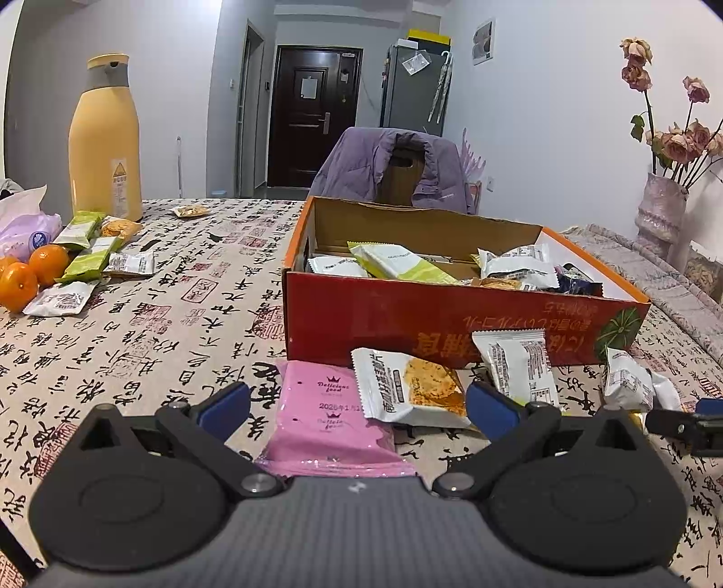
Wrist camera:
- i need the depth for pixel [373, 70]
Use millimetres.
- Pixel [373, 70] sits about 3781 mm away.
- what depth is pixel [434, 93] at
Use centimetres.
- Depth: 256.1 cm.
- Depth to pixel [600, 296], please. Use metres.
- Pixel [600, 296] sits about 0.224 m away.
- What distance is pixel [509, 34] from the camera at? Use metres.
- 1.369 m from the camera.
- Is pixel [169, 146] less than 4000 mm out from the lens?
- Yes.
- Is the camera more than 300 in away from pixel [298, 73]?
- No.
